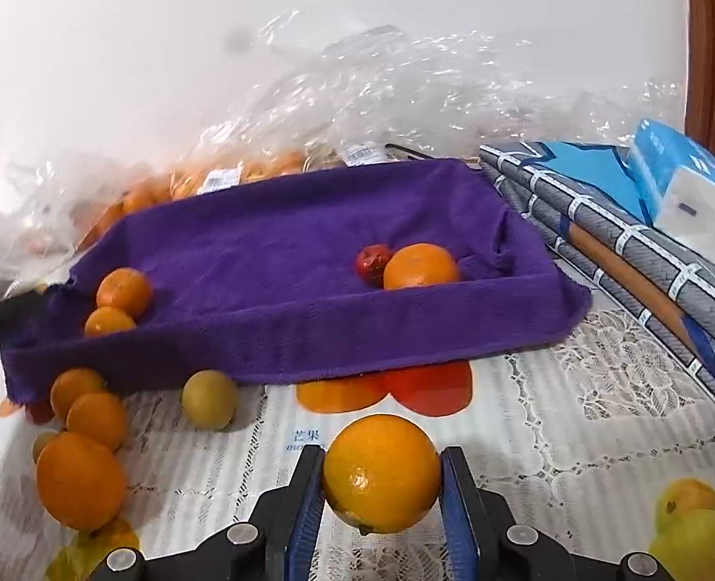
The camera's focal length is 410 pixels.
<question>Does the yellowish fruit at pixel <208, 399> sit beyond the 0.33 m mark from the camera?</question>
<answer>no</answer>
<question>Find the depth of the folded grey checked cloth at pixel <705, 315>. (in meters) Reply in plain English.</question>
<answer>That's 0.142 m.</answer>
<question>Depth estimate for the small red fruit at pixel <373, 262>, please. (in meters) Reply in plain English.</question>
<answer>It's roughly 0.235 m from the lens.</answer>
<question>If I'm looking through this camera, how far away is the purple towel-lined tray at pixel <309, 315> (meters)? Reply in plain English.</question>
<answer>The purple towel-lined tray at pixel <309, 315> sits about 0.181 m away.</answer>
